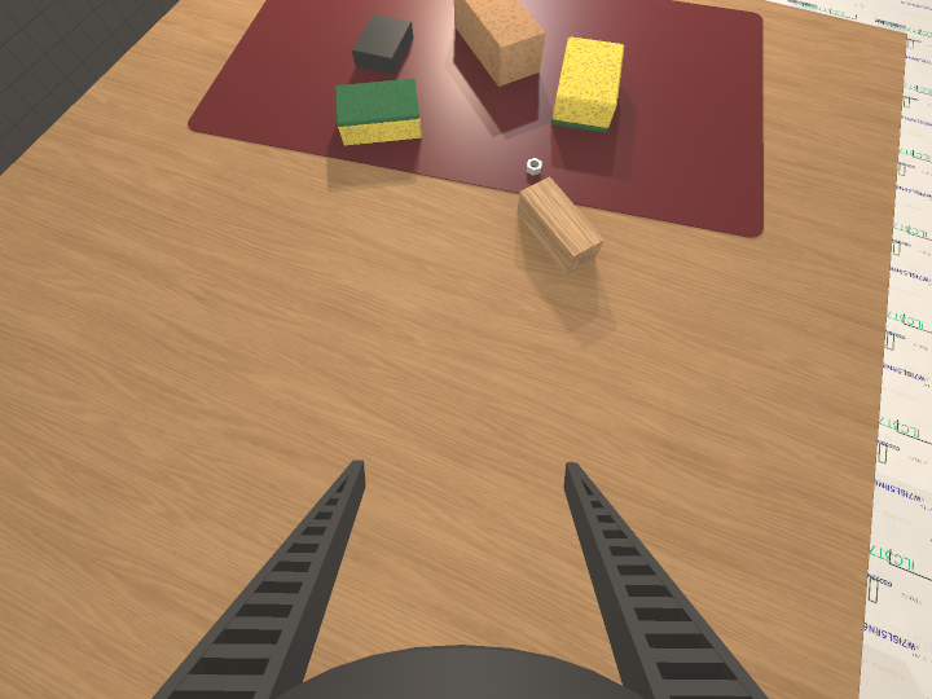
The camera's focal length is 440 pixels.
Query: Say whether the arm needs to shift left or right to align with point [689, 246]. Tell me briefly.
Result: Right, judging by the image.
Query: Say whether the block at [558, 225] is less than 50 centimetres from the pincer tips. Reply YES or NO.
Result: YES.
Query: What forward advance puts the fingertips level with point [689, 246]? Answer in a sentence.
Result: It's 33.7 centimetres.
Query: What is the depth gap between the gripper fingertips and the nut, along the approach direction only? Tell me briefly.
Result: 39.6 centimetres from the fingertips.
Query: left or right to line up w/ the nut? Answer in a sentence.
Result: For the nut, it's right.
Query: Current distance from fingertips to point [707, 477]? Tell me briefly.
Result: Approximately 30.6 centimetres.
